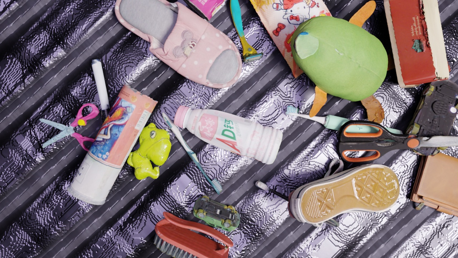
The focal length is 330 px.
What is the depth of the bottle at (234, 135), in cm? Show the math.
Edge pixels: (175, 113), (278, 148)
True size across the line of sight ≈ 20.2 cm
Size in pixels = √((278 − 175)² + (148 − 113)²) = 109 px
Distance from the camera = focal length × true size ÷ size in pixels = 330 × 20.2 ÷ 109 = 61.2 cm
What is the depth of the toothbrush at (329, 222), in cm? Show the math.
Edge pixels: (255, 182), (338, 225)
True size across the line of sight ≈ 18.1 cm
Size in pixels = √((338 − 255)² + (225 − 182)²) = 93 px
Distance from the camera = focal length × true size ÷ size in pixels = 330 × 18.1 ÷ 93 = 64.2 cm
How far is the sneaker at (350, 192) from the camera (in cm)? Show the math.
Edge pixels: (288, 202), (398, 178)
True size across the line of sight ≈ 20.3 cm
Size in pixels = √((398 − 288)² + (202 − 178)²) = 113 px
Distance from the camera = focal length × true size ÷ size in pixels = 330 × 20.3 ÷ 113 = 59.3 cm
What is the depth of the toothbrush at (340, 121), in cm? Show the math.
Edge pixels: (286, 108), (402, 134)
True size across the line of sight ≈ 22.7 cm
Size in pixels = √((402 − 286)² + (134 − 108)²) = 119 px
Distance from the camera = focal length × true size ÷ size in pixels = 330 × 22.7 ÷ 119 = 62.9 cm
